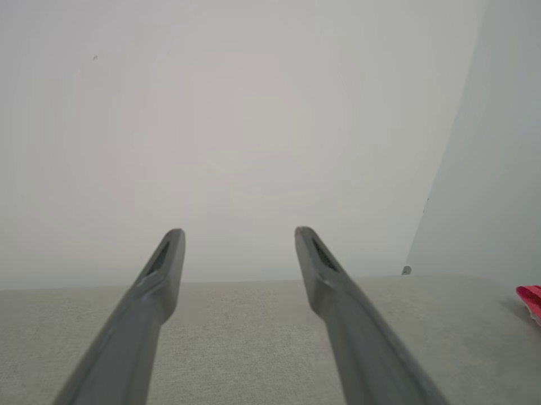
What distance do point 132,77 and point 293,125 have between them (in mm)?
304

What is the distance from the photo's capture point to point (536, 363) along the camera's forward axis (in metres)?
0.368

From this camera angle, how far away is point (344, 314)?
0.071 metres

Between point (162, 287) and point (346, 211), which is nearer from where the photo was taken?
point (162, 287)

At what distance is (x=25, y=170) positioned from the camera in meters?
0.413

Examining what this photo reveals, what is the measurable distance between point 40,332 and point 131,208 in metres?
0.250

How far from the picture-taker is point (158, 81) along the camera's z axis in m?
0.437

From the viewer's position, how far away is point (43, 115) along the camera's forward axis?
0.396 m

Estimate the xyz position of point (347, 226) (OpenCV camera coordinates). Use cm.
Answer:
(18.7, 5.9, 70.2)

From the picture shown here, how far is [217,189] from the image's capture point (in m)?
0.547

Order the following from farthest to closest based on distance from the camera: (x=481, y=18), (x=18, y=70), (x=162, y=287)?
1. (x=481, y=18)
2. (x=18, y=70)
3. (x=162, y=287)

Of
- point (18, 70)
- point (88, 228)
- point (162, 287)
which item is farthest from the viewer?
point (88, 228)

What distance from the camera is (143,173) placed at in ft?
1.591

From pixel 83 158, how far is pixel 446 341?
60.7 centimetres

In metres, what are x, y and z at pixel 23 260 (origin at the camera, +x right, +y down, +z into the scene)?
(-0.447, 0.106, 0.453)

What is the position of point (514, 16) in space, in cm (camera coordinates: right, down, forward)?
(54.8, -41.8, 62.7)

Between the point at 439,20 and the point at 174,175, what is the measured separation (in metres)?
0.620

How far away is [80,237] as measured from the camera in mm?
478

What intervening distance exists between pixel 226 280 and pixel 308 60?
18.92 inches

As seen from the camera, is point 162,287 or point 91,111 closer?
point 162,287

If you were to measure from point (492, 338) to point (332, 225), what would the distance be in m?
0.348

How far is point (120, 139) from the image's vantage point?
450 millimetres

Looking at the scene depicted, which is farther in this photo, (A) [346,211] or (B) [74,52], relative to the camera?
(A) [346,211]
